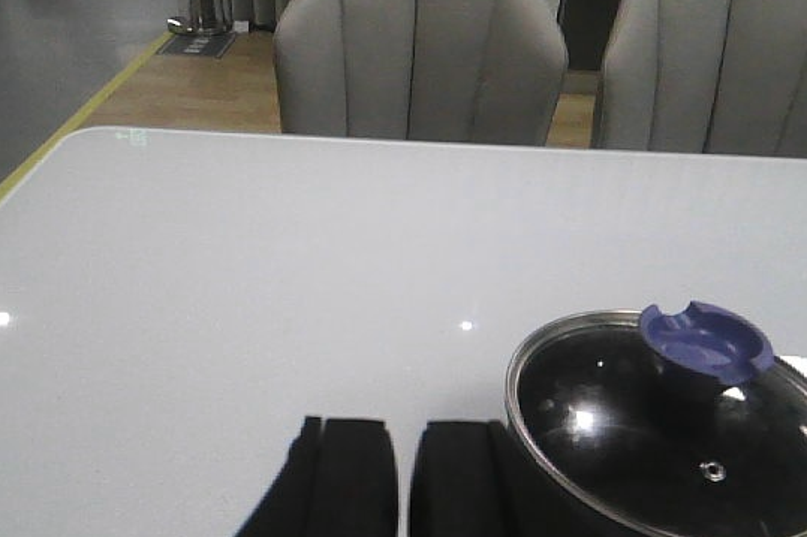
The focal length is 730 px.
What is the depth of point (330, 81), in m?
1.22
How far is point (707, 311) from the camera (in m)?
0.36
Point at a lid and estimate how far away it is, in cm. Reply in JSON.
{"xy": [747, 468], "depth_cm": 33.3}
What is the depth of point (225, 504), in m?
0.42
